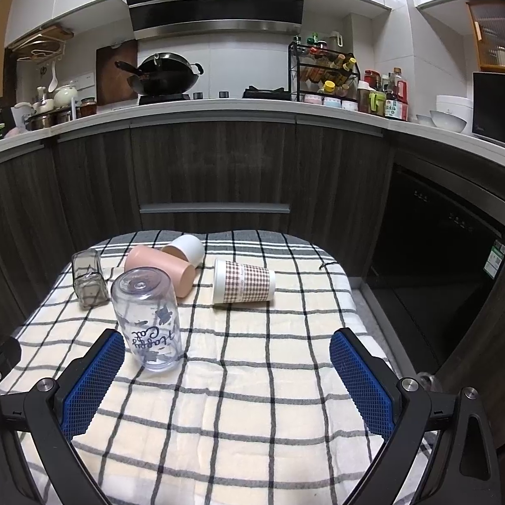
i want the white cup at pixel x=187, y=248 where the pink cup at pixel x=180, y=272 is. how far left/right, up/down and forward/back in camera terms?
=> 2 mm left, 40 mm down, 53 mm back
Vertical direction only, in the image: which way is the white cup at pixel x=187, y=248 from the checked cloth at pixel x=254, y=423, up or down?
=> up
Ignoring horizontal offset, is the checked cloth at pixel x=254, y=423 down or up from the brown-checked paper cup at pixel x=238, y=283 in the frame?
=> down
